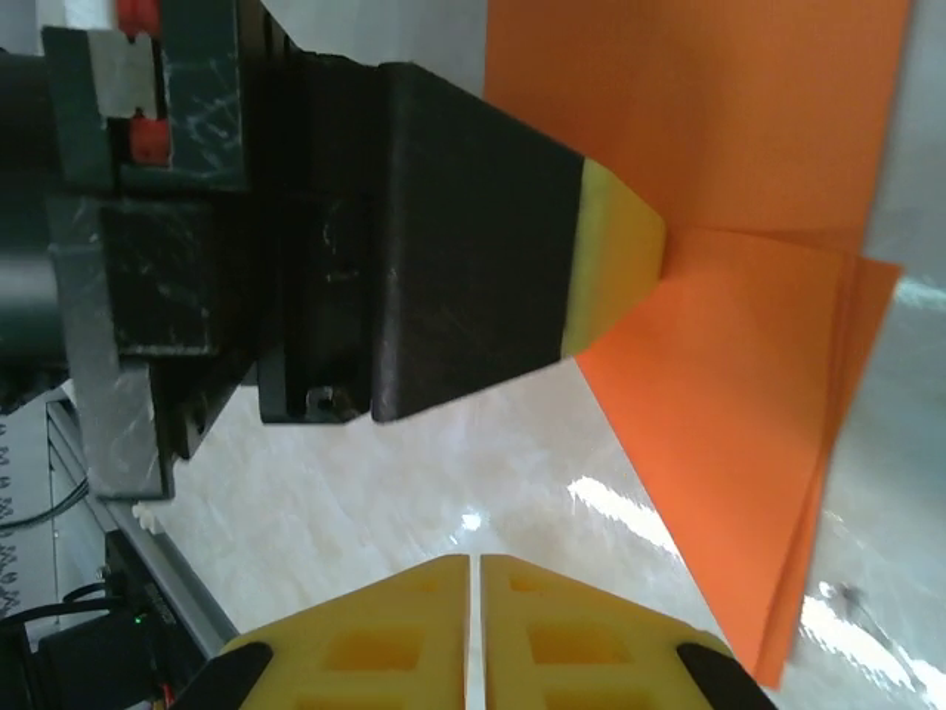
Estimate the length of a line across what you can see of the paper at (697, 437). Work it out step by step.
Actual span ≈ 4.9 cm
Opposite edges: (603, 411), (823, 474)
Apparent span = √((823 - 603)² + (474 - 411)²) = 229 px
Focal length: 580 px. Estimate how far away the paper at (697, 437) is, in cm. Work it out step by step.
Distance = focal length · actual span / apparent span = 580 · 4.9 / 229 = 12.4 cm
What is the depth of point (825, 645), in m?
0.117
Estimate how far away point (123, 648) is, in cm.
36.2
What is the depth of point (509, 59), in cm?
15.3
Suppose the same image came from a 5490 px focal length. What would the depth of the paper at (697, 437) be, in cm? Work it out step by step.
Distance = focal length · actual span / apparent span = 5490 · 4.9 / 229 = 117.5 cm
